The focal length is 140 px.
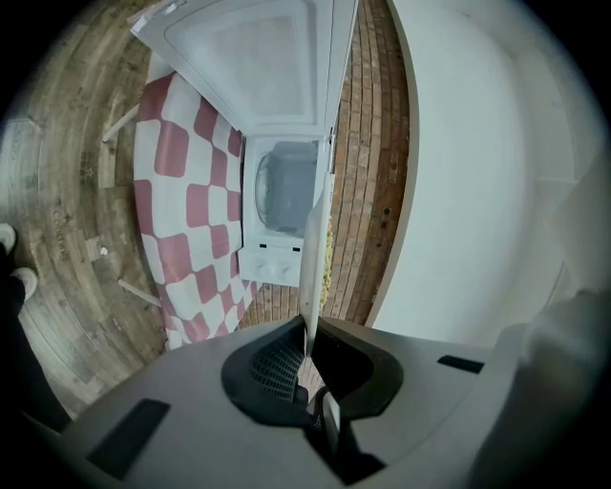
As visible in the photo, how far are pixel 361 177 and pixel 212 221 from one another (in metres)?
0.691

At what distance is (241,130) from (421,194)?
748 millimetres

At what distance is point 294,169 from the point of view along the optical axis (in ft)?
1.867

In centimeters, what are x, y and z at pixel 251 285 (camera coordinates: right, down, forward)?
(-20.6, 16.3, 53.8)

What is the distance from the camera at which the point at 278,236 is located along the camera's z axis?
0.422 metres

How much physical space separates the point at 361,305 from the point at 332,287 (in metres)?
0.246

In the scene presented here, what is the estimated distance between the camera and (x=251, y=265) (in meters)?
0.407

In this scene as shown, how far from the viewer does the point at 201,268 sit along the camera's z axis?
0.888ft

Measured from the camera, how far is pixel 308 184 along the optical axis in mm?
583

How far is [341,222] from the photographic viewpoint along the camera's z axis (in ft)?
2.445

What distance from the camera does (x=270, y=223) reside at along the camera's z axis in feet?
1.756

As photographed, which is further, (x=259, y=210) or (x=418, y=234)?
(x=418, y=234)

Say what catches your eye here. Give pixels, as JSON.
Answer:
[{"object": "plate", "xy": [312, 258]}]

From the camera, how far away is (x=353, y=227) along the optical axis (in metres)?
0.748

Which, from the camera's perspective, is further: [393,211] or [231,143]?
[393,211]

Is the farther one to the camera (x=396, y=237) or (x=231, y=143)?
(x=396, y=237)

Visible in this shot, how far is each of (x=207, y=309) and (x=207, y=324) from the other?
0.037 metres

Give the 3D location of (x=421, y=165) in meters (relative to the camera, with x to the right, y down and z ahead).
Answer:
(0.535, -0.357, 0.504)
